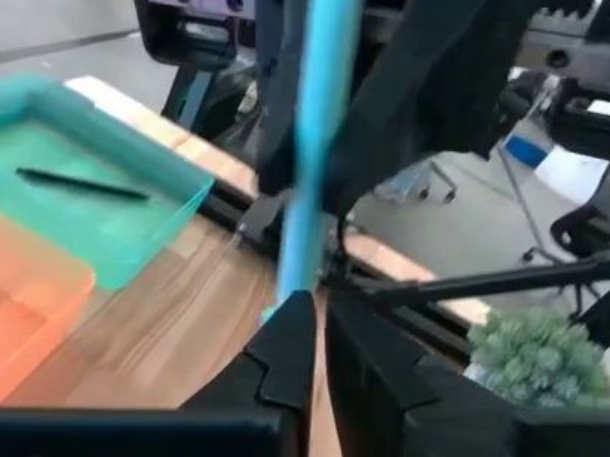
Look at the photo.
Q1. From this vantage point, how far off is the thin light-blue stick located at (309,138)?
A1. 117 millimeters

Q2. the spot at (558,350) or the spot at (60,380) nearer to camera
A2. The spot at (60,380)

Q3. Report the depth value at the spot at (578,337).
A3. 487 millimeters

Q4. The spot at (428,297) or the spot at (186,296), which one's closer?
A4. The spot at (186,296)

